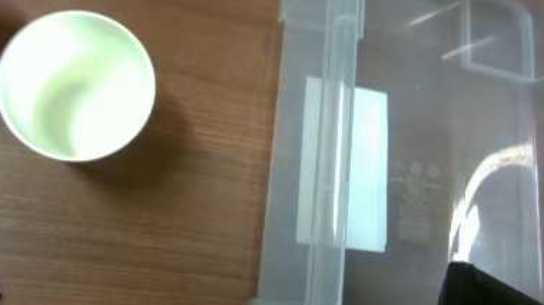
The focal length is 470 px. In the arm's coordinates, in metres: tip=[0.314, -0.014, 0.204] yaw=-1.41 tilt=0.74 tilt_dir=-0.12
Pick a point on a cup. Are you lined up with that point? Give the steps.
Cup: pixel (73, 69)
Where the gripper would land if it went straight down: (134, 253)
Error right in the image ≈ -0.047 m
Error up in the image ≈ 0.113 m
Image right, in the arm's axes = (cos(yaw), sin(yaw)) = (cos(-1.41), sin(-1.41)) = (0.160, -0.987)
Image up, in the arm's axes = (-sin(yaw), cos(yaw)) = (0.987, 0.160)
Move = error right · image right + error up · image up = -0.047 · (0.160, -0.987) + 0.113 · (0.987, 0.160) = (0.104, 0.064) m
Goal = tip + move = (0.314, -0.014) + (0.104, 0.064) = (0.418, 0.050) m
Length of the move = √(0.104² + 0.064²) = 0.122 m
Lined up (within 0.02 m)? 0.122 ≥ 0.02, so no
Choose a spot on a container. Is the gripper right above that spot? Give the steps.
Container: pixel (474, 142)
Where the gripper would land if it went straight down: (134, 253)
Error right in the image ≈ 0.269 m
Error up in the image ≈ 0.087 m
Image right, in the arm's axes = (cos(yaw), sin(yaw)) = (cos(-1.41), sin(-1.41)) = (0.160, -0.987)
Image up, in the arm's axes = (-sin(yaw), cos(yaw)) = (0.987, 0.160)
Move = error right · image right + error up · image up = 0.269 · (0.160, -0.987) + 0.087 · (0.987, 0.160) = (0.129, -0.252) m
Goal = tip + move = (0.314, -0.014) + (0.129, -0.252) = (0.443, -0.266) m
Length of the move = √(0.129² + (-0.252)²) = 0.283 m
Lined up (within 0.02 m)? 0.283 ≥ 0.02, so no
